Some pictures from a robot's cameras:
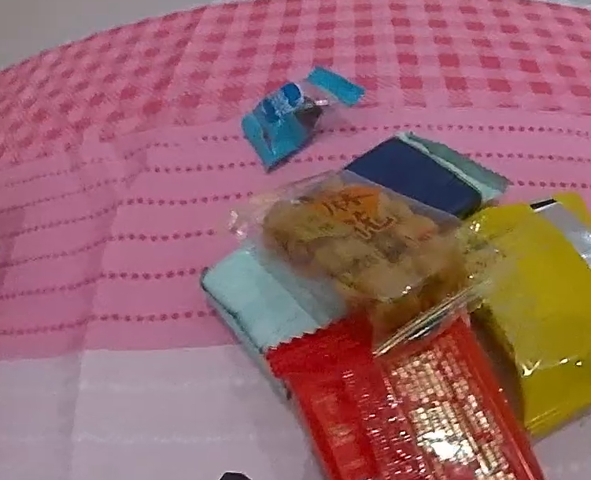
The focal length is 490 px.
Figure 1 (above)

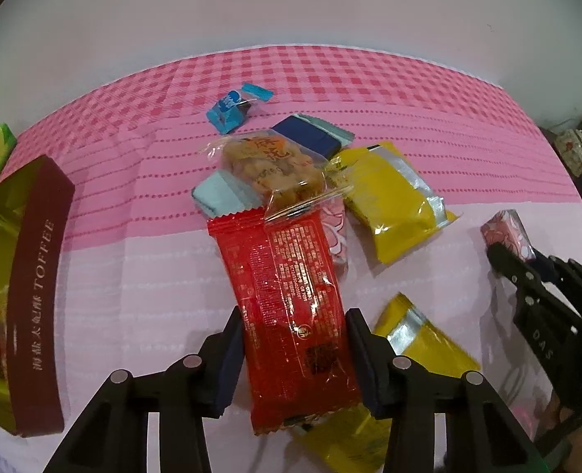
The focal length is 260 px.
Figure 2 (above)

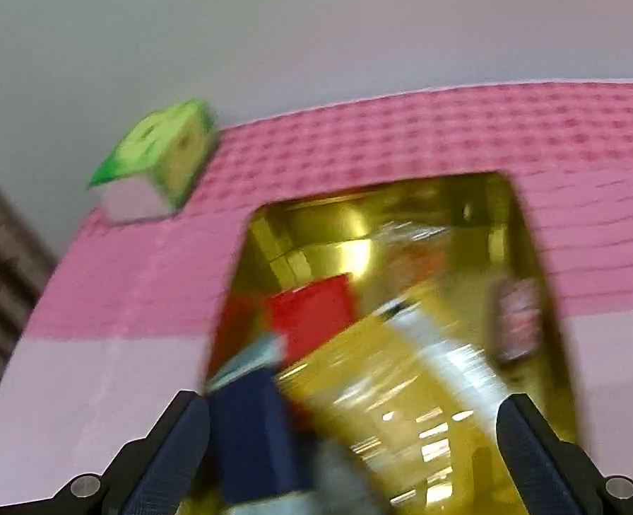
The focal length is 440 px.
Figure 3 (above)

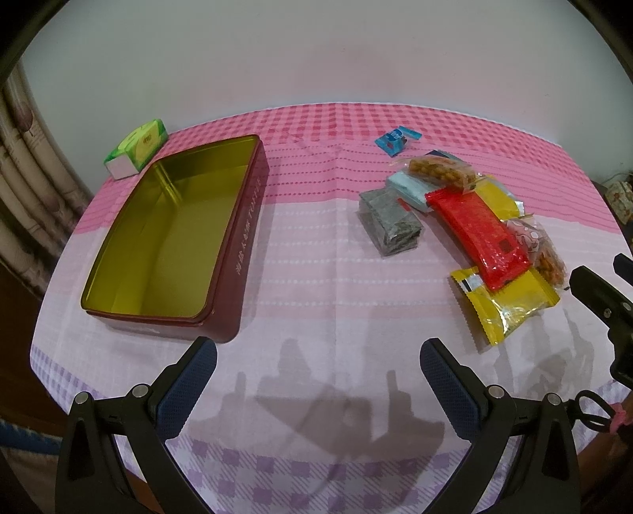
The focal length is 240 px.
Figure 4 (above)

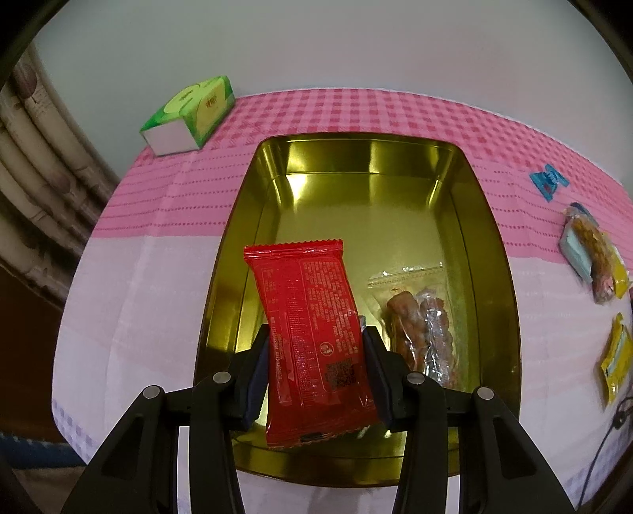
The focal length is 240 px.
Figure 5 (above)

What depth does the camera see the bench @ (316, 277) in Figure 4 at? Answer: 20.7 centimetres
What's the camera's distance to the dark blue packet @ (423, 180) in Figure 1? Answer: 19.5 centimetres
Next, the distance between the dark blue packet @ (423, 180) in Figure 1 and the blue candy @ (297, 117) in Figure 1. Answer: 7.0 centimetres
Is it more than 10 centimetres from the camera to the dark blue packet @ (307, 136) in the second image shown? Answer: yep
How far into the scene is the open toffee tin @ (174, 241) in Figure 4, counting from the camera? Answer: 24.8 centimetres
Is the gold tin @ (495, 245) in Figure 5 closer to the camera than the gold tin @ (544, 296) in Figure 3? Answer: yep
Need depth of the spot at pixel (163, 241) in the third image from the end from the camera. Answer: 39.5 centimetres
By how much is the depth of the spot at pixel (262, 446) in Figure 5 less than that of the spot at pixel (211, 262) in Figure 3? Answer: 22.6 centimetres
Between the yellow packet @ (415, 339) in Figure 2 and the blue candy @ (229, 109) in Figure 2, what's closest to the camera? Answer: the yellow packet
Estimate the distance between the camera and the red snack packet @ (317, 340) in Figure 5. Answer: 11.8 centimetres
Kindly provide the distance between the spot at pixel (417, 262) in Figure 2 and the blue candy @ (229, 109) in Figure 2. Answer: 19.1 centimetres
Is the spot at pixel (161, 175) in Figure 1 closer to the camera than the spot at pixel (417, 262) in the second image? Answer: nope
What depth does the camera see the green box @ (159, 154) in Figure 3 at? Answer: 39.2 centimetres
